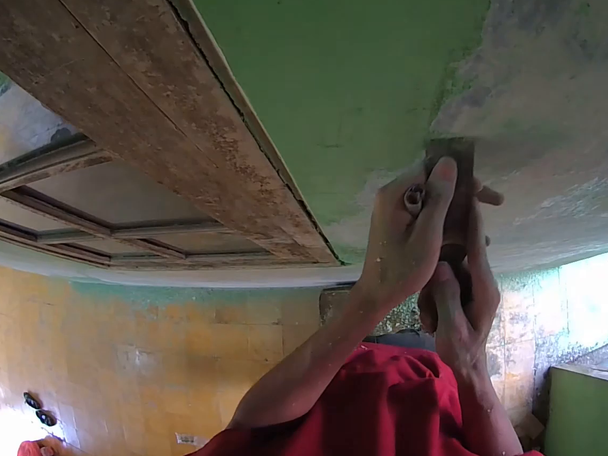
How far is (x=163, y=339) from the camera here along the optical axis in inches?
67.89

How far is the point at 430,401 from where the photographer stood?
1.061ft

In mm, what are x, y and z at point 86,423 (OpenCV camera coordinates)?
(-1542, 1343, 1589)

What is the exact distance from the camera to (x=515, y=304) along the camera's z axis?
1470mm

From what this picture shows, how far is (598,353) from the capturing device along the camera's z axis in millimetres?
1252

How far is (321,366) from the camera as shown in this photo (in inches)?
11.22

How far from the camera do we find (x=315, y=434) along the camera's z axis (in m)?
0.277

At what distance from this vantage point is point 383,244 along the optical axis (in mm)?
238

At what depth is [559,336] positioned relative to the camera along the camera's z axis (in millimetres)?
1366

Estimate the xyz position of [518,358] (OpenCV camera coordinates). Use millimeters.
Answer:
(1137, 714, 1384)

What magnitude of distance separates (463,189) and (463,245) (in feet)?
0.161

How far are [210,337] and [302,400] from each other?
155.8 centimetres

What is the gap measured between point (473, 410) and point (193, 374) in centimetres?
172.4

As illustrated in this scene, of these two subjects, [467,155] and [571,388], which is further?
[571,388]

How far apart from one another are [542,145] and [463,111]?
9.7 centimetres

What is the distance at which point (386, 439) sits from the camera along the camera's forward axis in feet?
0.829

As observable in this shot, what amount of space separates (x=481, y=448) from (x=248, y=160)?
16.31 inches

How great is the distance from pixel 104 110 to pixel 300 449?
31.6 centimetres

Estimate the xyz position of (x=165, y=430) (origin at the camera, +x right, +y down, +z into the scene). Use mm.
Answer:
(-873, 1229, 1596)
